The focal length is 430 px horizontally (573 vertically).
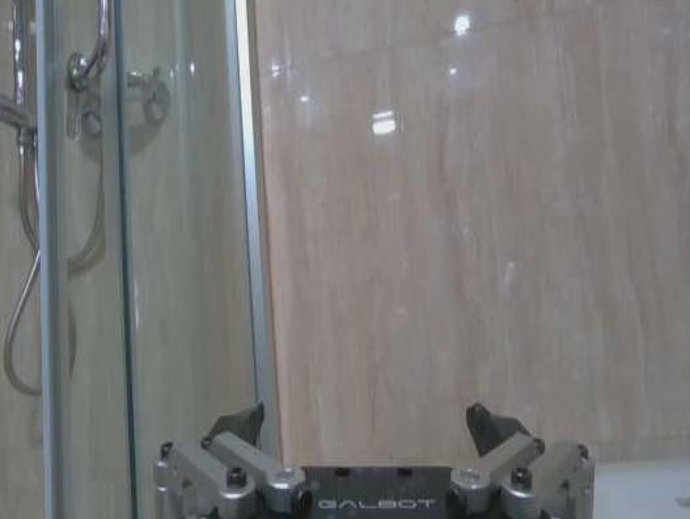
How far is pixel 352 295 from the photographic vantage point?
2.644ft

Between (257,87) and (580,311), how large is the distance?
2.251 feet

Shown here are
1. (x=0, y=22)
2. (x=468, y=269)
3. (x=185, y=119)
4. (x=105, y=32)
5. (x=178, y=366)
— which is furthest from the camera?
(x=0, y=22)

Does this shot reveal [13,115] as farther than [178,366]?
Yes

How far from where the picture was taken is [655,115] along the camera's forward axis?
0.755 meters

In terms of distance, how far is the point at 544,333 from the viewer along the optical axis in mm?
764

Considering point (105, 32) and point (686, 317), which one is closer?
point (105, 32)

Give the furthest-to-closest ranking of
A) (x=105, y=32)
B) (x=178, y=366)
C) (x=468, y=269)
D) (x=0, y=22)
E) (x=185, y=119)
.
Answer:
(x=0, y=22) > (x=468, y=269) > (x=185, y=119) > (x=178, y=366) > (x=105, y=32)

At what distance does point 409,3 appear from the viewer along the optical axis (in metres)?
0.837

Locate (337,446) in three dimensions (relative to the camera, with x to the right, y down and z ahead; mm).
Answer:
(-18, 266, 799)

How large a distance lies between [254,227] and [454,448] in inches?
19.00

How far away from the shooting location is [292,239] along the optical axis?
0.831 m

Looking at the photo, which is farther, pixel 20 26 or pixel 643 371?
pixel 20 26

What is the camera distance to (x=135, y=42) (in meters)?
0.523

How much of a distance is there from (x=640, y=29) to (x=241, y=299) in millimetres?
802

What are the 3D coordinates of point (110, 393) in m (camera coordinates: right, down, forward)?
(-0.245, 0.105, 0.441)

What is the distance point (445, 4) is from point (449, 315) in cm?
44.2

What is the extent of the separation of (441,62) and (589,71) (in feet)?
0.865

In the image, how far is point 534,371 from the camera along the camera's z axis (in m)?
0.758

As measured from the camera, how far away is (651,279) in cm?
74.2

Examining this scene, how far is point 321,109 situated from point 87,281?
1.704 ft

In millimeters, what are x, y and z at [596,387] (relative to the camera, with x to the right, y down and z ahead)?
(444, 170, 746)

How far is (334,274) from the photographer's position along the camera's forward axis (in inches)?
32.04
